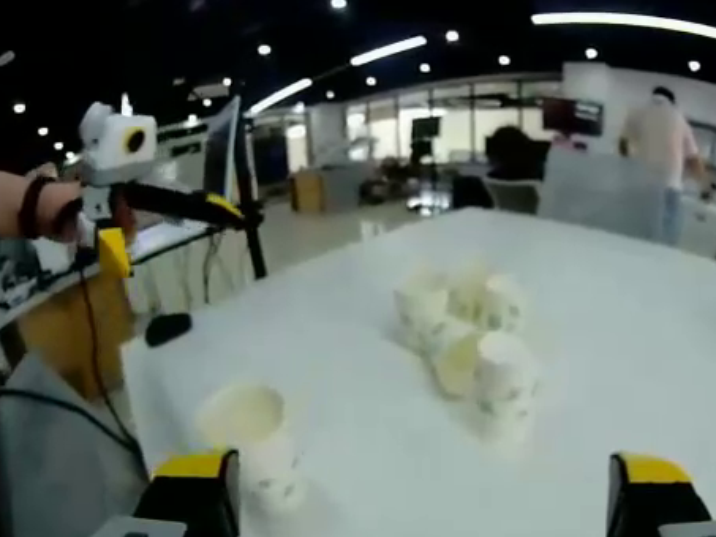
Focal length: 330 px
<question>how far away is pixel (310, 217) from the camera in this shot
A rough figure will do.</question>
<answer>Maybe 540 cm.</answer>
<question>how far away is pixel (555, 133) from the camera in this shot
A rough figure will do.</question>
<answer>Maybe 242 cm.</answer>
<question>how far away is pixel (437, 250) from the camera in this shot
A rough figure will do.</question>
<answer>Maybe 78 cm.</answer>
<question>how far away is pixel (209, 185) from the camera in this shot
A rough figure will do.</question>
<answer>Maybe 77 cm.</answer>
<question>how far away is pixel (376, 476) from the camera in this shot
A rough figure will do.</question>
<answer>Maybe 24 cm.</answer>
